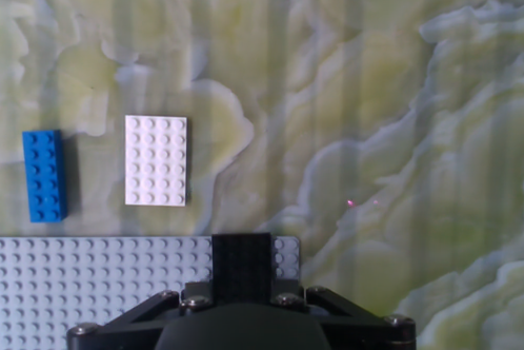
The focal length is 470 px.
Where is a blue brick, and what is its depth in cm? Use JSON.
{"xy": [42, 142], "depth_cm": 24.2}
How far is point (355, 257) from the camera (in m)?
0.264
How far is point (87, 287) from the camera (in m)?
0.261
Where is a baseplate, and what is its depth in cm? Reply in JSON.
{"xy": [5, 291], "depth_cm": 26.2}
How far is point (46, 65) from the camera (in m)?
0.248
